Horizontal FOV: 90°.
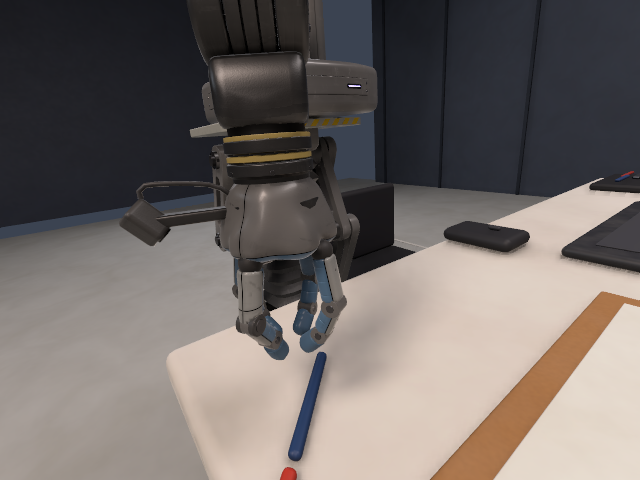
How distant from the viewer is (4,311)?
2.221 m

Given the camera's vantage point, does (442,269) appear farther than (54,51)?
No

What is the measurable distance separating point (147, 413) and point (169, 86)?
6.397 metres

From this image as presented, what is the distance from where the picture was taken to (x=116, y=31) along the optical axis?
544.5 cm

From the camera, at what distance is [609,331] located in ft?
1.193

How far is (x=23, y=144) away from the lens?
5061 millimetres

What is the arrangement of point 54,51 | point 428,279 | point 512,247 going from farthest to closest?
1. point 54,51
2. point 512,247
3. point 428,279

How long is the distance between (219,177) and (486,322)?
488 mm

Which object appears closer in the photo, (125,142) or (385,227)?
(385,227)

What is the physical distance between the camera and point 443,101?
506.1 cm

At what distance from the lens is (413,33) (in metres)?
5.229

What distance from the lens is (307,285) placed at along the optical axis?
0.922ft

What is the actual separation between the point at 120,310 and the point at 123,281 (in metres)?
0.558

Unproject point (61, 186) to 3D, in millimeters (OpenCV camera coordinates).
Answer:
(-4414, -914, 5441)

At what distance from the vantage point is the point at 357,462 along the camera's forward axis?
0.252m

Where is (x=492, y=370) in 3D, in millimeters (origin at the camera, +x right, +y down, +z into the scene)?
(181, 137, 335)

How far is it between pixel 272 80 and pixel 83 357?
6.598 ft

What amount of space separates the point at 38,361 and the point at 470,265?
82.83 inches

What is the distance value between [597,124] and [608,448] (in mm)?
4777

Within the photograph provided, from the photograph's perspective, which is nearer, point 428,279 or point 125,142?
point 428,279

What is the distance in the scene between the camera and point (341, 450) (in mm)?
263

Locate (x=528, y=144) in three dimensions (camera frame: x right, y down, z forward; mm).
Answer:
(2797, -1281, 4274)

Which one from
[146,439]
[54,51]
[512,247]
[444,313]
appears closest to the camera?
[444,313]
